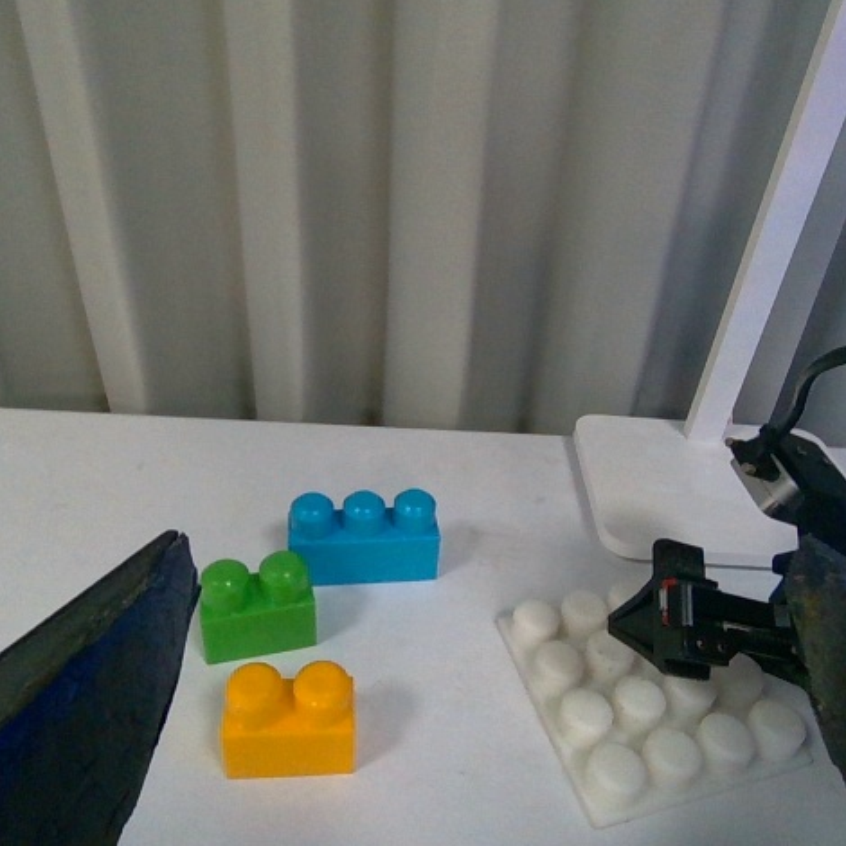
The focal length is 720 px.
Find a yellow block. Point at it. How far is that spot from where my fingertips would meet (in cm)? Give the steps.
Where the fingertips would meet: pixel (488, 555), depth ≈ 10.2 cm
Yellow block: pixel (287, 728), depth ≈ 33.9 cm
Forward = object depth − fingertip depth = 33.9 − 10.2 = 23.7 cm
Right of the fingertips ≈ -7.1 cm
Down from the fingertips ≈ 12.5 cm
Distance = √(forward² + right² + down²) = √(23.7² + (-7.1)² + 12.5²) = 27.7 cm
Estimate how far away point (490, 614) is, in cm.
45.9
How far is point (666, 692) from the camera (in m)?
0.39
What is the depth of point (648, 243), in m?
0.59
